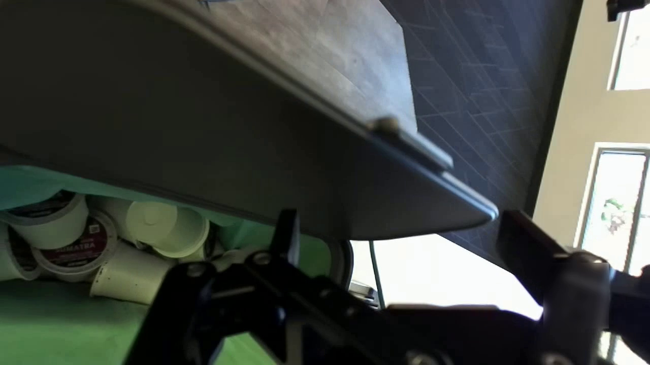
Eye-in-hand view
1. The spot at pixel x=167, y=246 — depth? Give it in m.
About 0.302m
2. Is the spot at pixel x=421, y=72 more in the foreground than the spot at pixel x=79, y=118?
No
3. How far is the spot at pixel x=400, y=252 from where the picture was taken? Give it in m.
About 0.711m
